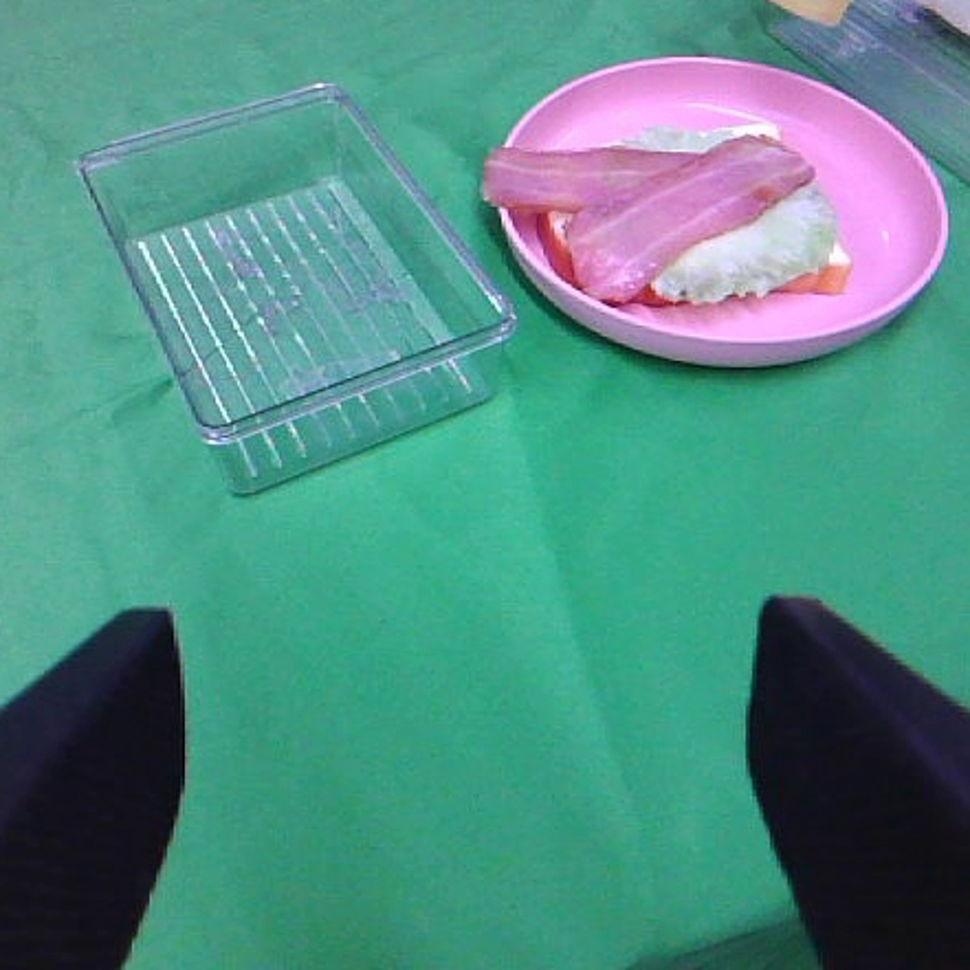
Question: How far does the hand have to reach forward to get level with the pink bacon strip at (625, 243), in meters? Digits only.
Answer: 0.380

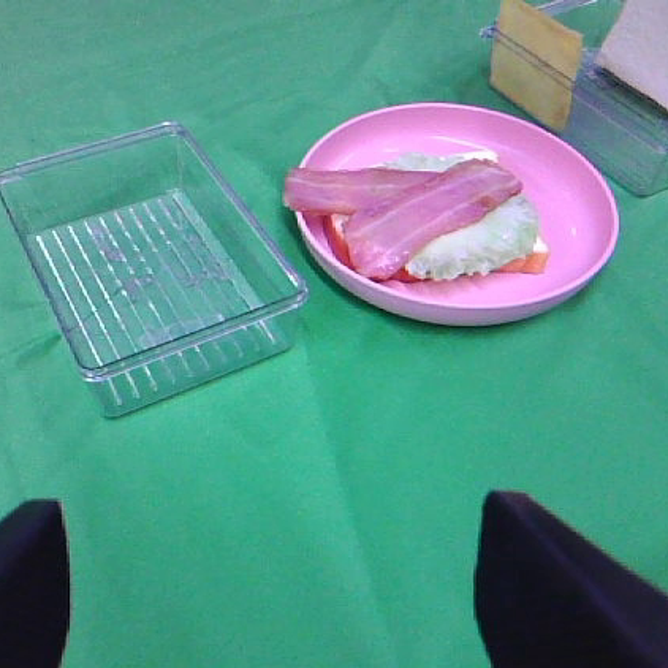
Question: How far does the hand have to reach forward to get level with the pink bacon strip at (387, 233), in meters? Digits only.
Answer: 0.380

